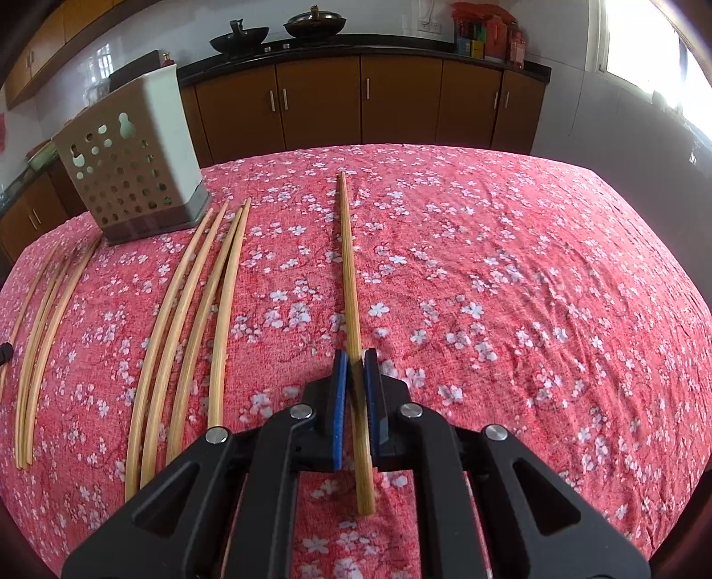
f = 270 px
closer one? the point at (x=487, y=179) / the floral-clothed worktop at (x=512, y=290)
the floral-clothed worktop at (x=512, y=290)

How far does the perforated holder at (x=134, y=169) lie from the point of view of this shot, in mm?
151mm

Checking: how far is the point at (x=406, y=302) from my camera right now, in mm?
152mm

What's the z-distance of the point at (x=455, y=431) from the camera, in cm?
6.9cm

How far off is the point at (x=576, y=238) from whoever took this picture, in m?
0.199m

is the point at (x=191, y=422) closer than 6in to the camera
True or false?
true

